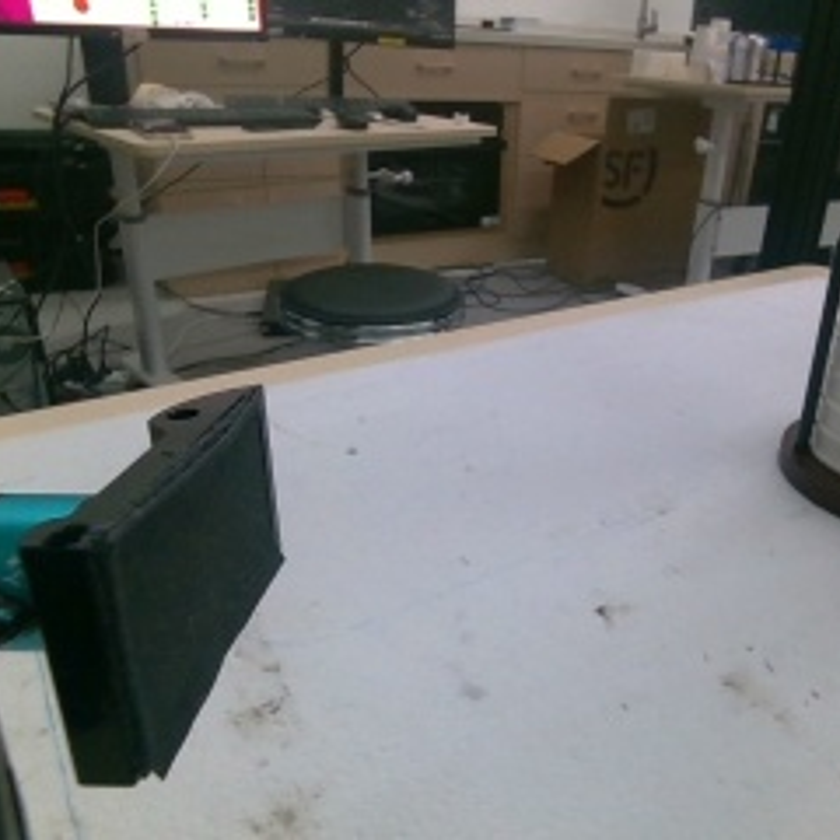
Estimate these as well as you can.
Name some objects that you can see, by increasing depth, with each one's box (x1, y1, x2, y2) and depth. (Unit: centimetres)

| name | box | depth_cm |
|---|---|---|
| black keyboard | [70, 102, 318, 130] | 147.4 |
| black keyboard | [224, 94, 416, 122] | 169.0 |
| white desk | [70, 116, 497, 382] | 173.7 |
| cardboard box | [536, 98, 707, 287] | 261.6 |

